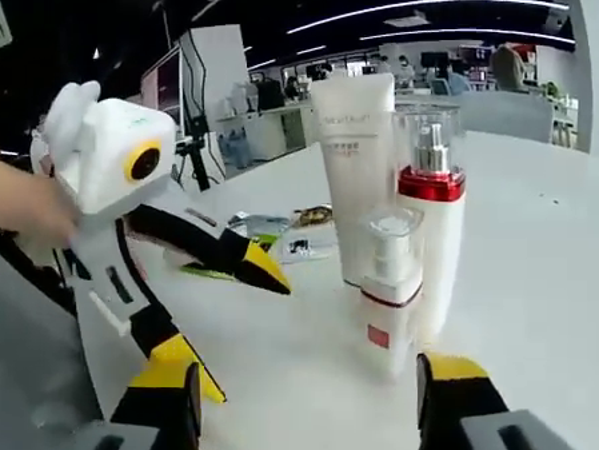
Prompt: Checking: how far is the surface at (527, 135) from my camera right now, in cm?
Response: 75.4 cm.

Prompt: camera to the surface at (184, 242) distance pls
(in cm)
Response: 18.4 cm.

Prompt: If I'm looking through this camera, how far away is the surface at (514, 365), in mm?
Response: 141 mm.

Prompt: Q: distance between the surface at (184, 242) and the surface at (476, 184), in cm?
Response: 46.7 cm.

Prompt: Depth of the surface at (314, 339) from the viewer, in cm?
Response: 21.5 cm.

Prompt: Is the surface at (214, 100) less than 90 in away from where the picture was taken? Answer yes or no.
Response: No.

